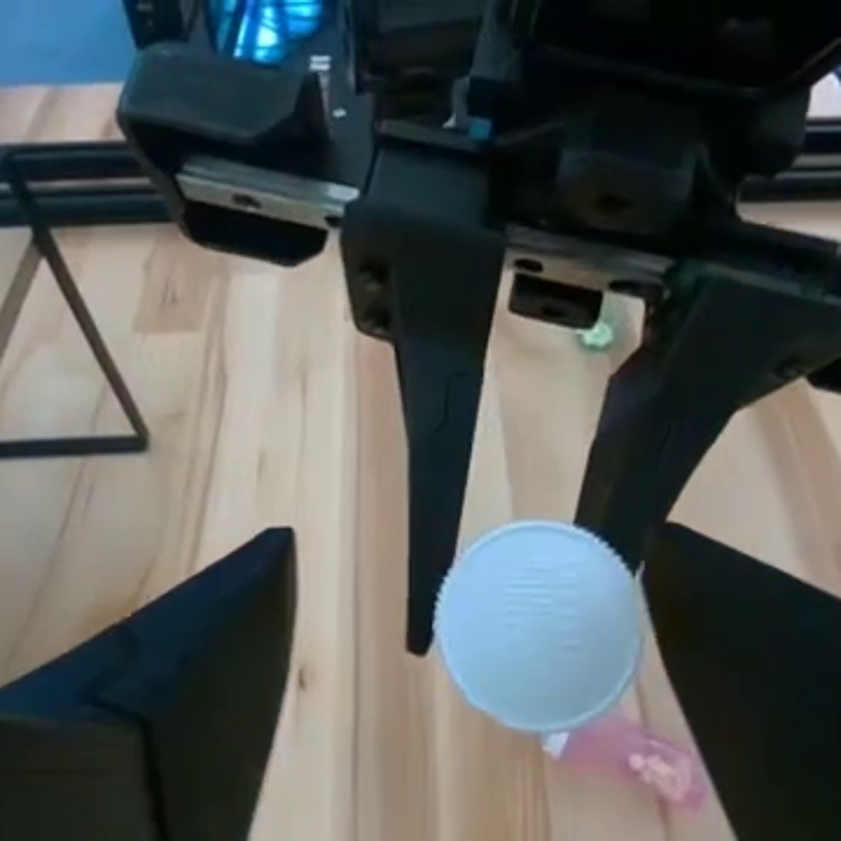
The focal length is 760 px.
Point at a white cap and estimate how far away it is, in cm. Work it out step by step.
Pixel: (540, 594)
Edge pixels: (538, 522), (538, 732)
Size in pixels = 732 − 522 = 210 px
Physical size ≈ 2.6 cm
Distance = focal length × physical size / size in pixels = 760 × 2.6 / 210 = 9.4 cm
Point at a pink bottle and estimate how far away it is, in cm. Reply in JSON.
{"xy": [613, 746], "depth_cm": 31.5}
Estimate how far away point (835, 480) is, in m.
0.392
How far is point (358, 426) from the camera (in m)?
0.418
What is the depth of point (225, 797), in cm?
7.6
